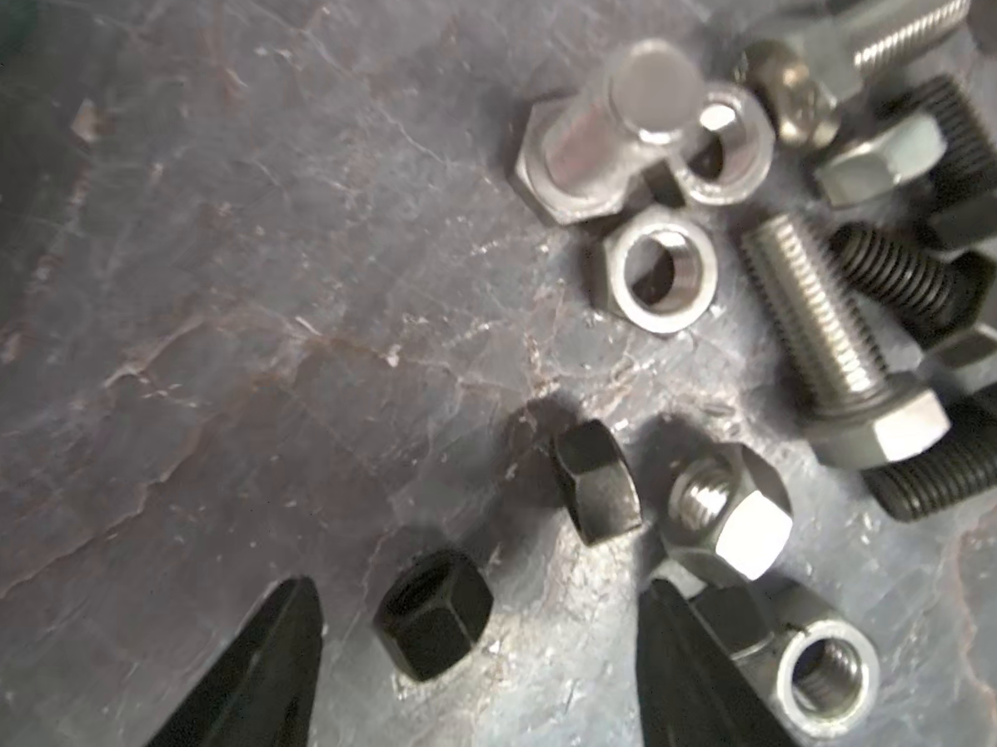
<question>If you rotated the image a half turn, which side of the black nut at 432,614 would the silver screw at 876,415 be on, right or left?</question>
<answer>left</answer>
<question>When the silver nut at 660,256 and the silver screw at 876,415 are slid together sideways, which edge of the silver screw at 876,415 makes contact, left or right?</question>
<answer>left</answer>
<question>From the viewpoint of someone looking out from the camera, is the silver nut at 660,256 on their right or left?</question>
<answer>right</answer>
